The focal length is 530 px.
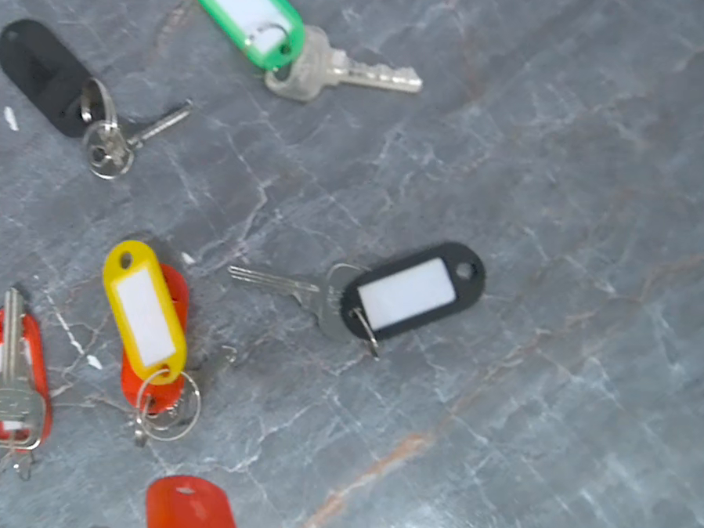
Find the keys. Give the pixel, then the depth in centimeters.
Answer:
(146, 312), 16.8 centimeters

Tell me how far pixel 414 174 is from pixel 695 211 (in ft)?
0.298

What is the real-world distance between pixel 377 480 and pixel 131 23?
0.575 ft

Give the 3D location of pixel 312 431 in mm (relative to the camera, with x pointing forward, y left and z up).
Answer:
(182, 14, -54)

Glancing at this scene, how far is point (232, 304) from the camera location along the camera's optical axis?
181mm

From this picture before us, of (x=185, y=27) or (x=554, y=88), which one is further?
(x=554, y=88)

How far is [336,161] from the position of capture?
7.57 inches

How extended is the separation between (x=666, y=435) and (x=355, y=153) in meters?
0.134

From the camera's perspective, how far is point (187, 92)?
18.5cm

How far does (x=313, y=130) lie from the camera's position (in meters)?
0.192

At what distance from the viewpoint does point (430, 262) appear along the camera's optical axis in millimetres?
192

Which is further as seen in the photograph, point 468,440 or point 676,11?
point 676,11

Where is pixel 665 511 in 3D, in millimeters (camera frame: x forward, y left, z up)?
(200, -98, -76)

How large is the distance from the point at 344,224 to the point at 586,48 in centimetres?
9.8

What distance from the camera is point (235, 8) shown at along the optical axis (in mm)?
187

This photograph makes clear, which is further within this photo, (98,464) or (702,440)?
(702,440)

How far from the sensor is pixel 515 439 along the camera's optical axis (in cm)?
19.4

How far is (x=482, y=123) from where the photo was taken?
0.664ft
